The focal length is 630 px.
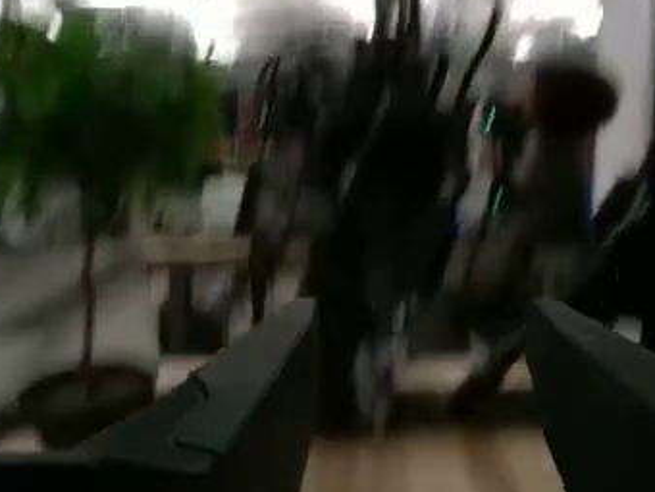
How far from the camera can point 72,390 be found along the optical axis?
62.8 cm

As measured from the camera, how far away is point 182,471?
53mm

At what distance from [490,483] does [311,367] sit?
1.907ft

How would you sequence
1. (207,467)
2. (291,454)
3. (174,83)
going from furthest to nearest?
(174,83) > (291,454) > (207,467)

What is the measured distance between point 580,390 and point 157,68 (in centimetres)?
49.5

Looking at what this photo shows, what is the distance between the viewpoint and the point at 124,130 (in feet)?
1.668

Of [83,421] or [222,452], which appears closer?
[222,452]

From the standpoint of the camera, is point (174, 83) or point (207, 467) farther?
point (174, 83)

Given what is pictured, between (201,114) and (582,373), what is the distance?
1.707ft

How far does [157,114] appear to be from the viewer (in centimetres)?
51.9

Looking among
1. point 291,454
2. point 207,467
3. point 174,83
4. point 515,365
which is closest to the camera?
point 207,467

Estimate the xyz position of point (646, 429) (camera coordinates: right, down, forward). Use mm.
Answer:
(35, 20, 67)

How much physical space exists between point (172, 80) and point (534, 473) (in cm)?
51.0

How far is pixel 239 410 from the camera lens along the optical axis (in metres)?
0.067

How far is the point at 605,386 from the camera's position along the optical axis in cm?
7.5

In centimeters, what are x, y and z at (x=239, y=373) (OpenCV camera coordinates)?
(-1.0, 1.5, 7.7)

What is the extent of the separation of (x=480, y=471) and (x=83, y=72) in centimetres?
52.0

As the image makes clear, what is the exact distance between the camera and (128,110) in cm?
50.0

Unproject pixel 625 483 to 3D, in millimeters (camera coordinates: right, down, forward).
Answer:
(35, 28, 72)

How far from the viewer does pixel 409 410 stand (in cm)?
74.2

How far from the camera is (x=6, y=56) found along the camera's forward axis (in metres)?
0.484

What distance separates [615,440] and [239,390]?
4.5cm

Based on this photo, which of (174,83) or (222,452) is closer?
(222,452)
